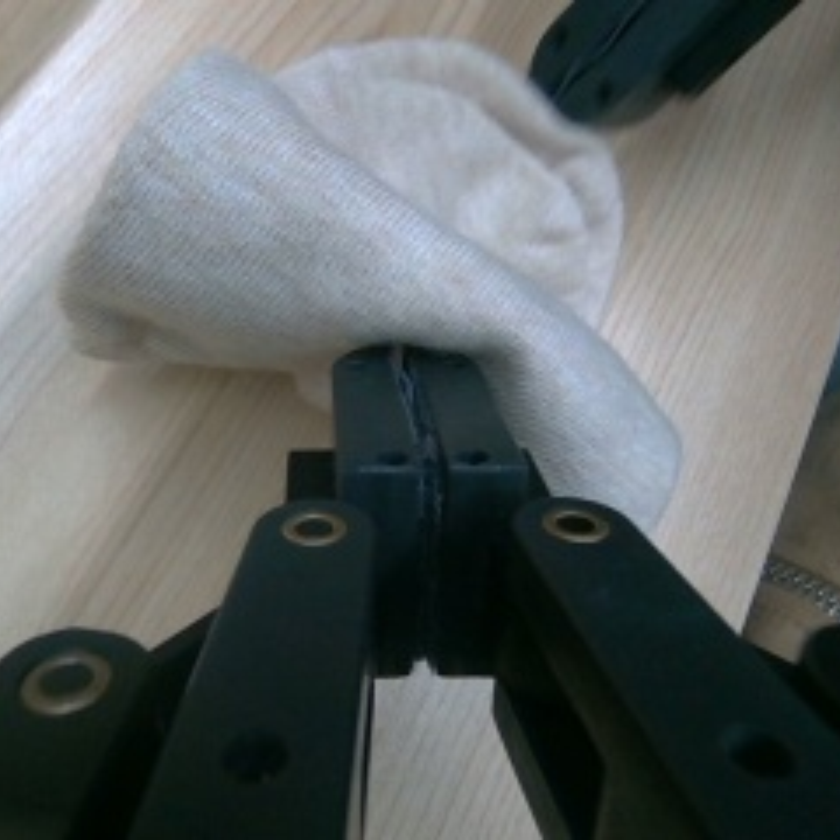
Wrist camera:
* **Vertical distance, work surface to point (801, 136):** 0.0 cm
